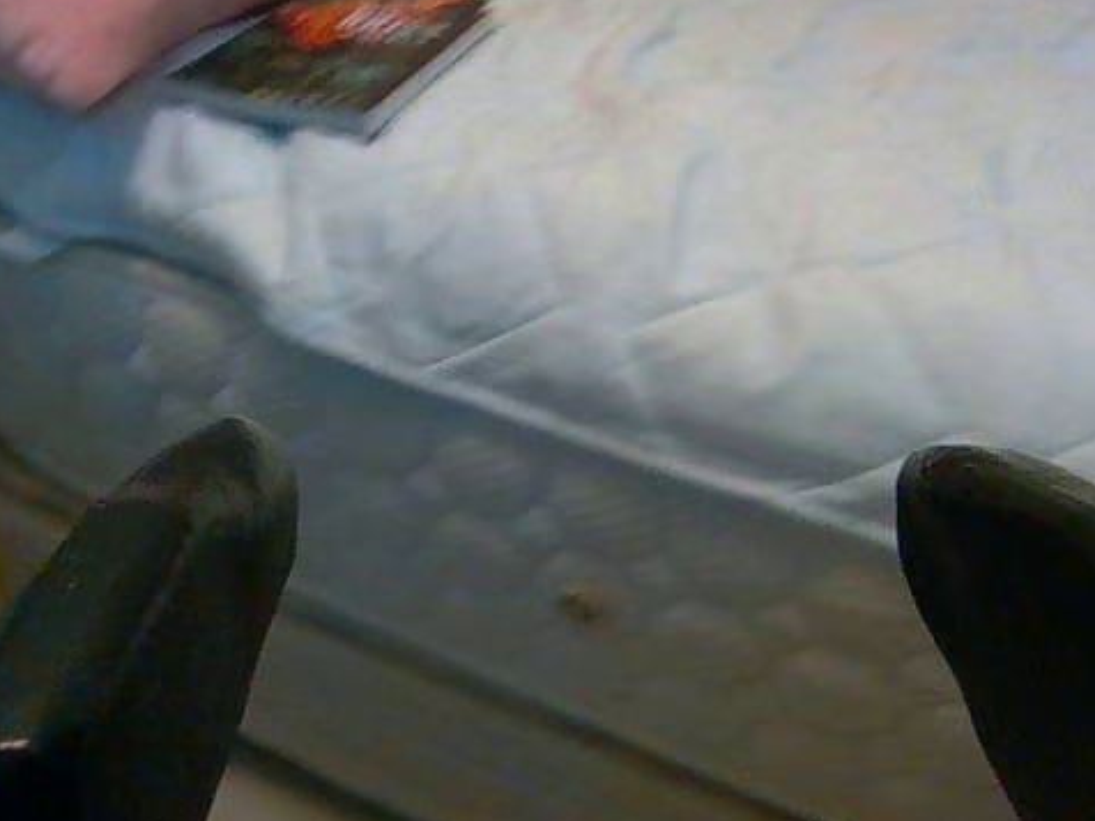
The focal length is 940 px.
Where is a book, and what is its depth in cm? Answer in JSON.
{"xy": [337, 60], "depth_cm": 58.5}
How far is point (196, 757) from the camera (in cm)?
7.2
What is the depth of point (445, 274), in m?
0.48
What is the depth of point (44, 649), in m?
0.06
